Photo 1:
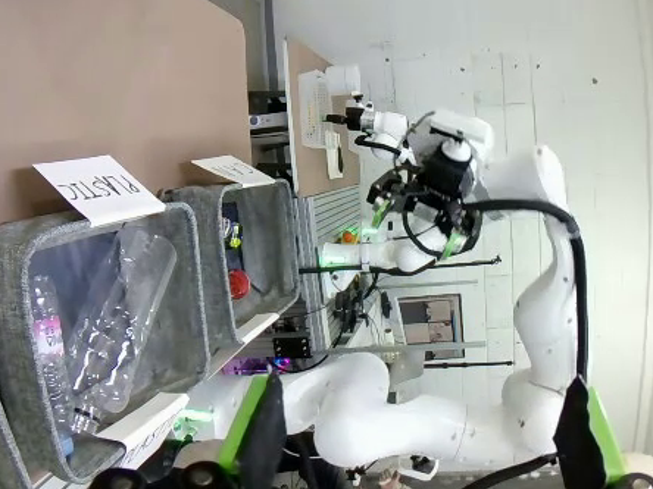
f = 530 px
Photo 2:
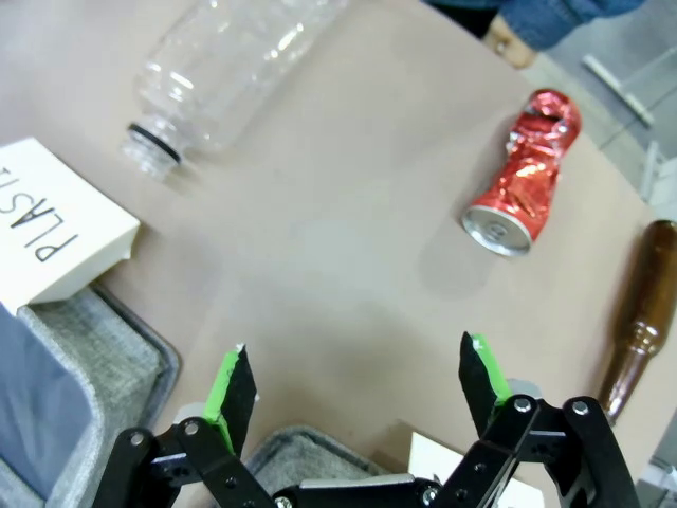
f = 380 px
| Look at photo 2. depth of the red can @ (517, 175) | 0.23 m |
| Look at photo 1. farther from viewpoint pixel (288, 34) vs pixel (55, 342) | Pixel (288, 34) |
